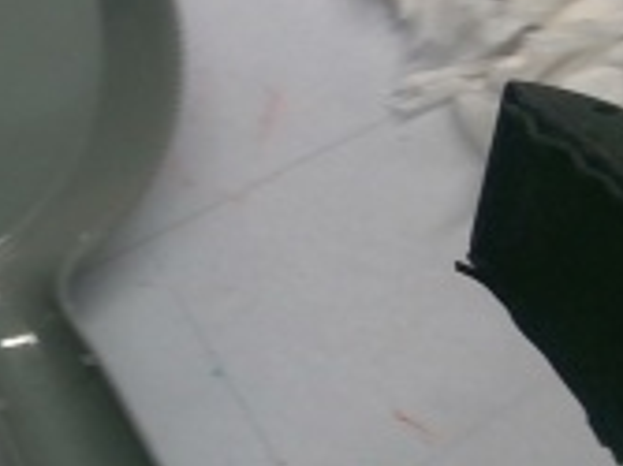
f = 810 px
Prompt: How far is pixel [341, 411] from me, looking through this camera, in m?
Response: The camera is 0.23 m from pixel [341, 411].

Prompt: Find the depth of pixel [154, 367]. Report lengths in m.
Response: Estimated at 0.22 m.

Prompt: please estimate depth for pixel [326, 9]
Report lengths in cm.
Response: It's about 28 cm away.

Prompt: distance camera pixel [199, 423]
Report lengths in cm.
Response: Looks like 22 cm.

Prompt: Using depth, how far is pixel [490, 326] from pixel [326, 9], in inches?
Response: Just about 5 in.

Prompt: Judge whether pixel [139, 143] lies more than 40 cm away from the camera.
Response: nope

